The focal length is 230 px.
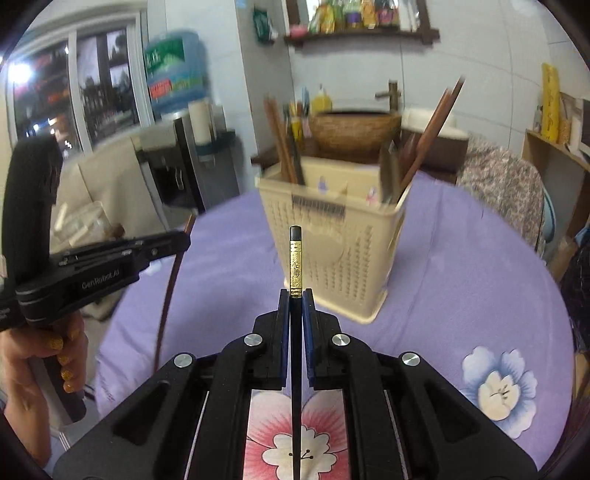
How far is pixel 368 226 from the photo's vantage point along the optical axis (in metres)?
0.168

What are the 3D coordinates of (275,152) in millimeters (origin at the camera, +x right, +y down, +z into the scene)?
(-85, -363, 917)

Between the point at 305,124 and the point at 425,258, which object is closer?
the point at 425,258

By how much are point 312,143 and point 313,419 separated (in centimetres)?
98.4

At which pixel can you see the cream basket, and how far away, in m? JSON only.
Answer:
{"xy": [350, 251], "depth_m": 0.195}

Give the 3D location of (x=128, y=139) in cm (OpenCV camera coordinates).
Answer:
(-79.6, -46.8, 78.7)

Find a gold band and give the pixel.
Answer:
[296, 266]

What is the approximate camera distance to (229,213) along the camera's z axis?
0.489 meters

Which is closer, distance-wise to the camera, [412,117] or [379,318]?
[379,318]

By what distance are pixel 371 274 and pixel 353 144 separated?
2.155ft

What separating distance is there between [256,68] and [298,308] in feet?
3.410

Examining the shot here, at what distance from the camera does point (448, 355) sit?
183 mm

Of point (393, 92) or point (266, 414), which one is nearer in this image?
point (266, 414)

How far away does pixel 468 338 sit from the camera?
0.626ft

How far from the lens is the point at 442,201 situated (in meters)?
0.418

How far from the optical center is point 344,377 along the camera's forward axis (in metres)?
0.062

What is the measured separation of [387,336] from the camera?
0.733 feet

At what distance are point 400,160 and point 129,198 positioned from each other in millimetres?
1132

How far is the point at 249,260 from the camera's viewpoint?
14.08 inches
